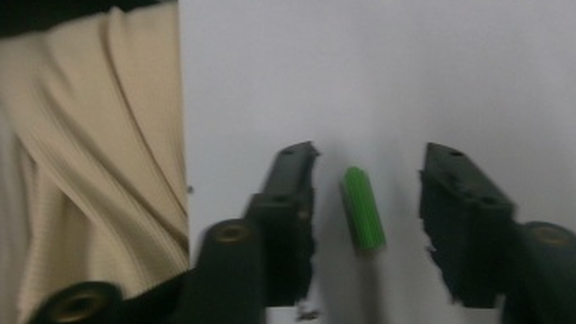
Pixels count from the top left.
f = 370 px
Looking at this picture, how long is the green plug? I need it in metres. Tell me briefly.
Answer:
Looks like 0.027 m.
